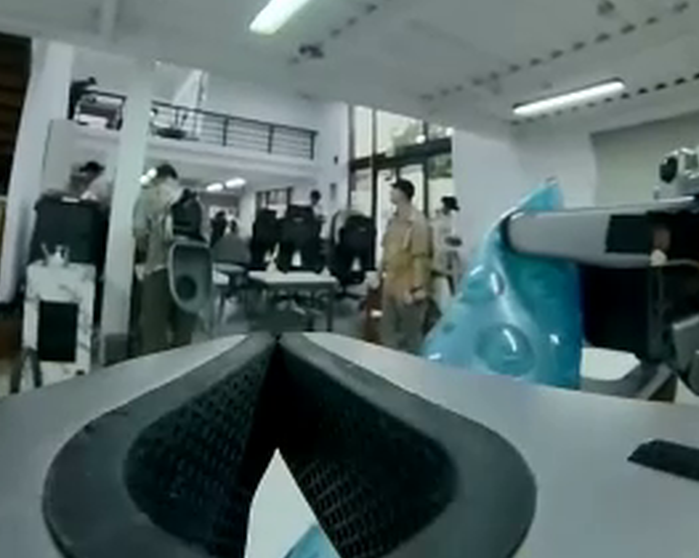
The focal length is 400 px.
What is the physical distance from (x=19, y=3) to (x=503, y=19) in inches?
157.45

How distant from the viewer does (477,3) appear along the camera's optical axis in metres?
2.508

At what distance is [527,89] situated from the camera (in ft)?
12.478

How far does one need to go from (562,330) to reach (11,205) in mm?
3587

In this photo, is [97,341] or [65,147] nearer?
[97,341]

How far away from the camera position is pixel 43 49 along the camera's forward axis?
2.457 meters

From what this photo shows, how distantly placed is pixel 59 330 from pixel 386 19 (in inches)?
123.78

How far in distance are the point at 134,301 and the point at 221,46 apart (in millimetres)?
2385

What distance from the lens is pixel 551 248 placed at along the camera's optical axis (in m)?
0.206

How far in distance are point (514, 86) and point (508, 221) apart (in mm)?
4485

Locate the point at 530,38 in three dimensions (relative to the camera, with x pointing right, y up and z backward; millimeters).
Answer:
(1675, 1945, -3031)

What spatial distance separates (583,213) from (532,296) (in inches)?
1.99

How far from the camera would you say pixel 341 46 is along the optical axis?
2.933 meters

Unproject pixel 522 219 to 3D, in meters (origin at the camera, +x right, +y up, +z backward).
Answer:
(0.093, 0.028, -0.217)

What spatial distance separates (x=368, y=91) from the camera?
4153mm

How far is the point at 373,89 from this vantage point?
4.174 metres

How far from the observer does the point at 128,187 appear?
2.776 metres

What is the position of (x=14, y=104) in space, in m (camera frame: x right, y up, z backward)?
(-3.303, 1.512, -2.860)

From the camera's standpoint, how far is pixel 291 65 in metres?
3.530
